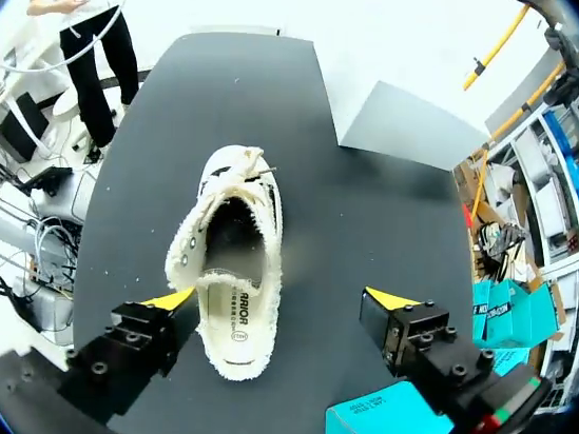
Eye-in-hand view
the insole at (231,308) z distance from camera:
21.1 cm
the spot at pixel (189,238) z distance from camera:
16.6 cm
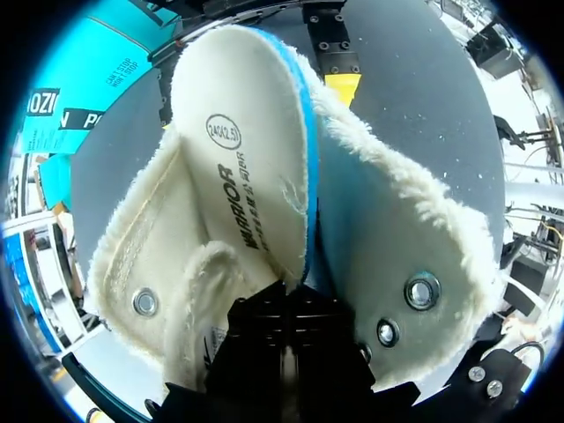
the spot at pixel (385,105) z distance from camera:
10.0 cm
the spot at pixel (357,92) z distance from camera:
10.1 cm
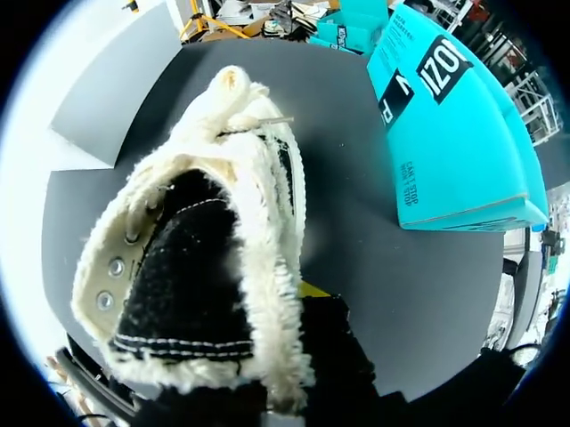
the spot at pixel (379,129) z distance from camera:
20.9 cm
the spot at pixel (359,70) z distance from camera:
23.1 cm
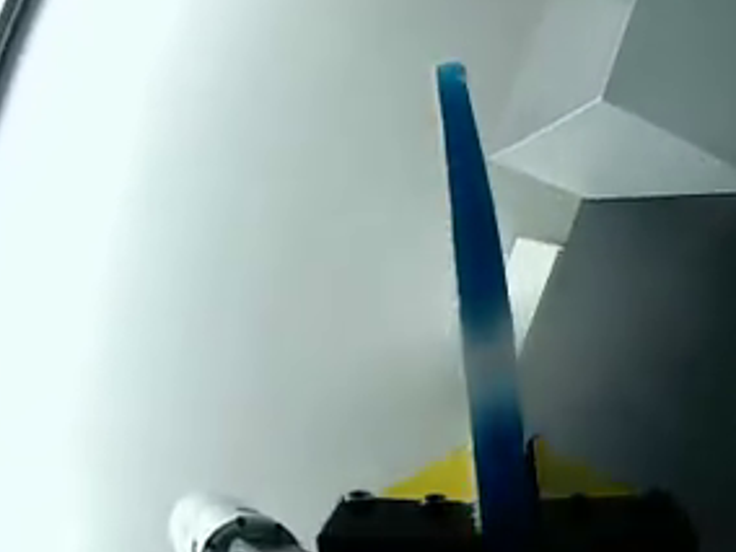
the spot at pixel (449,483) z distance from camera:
10.1 cm
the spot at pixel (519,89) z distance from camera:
63.4 cm
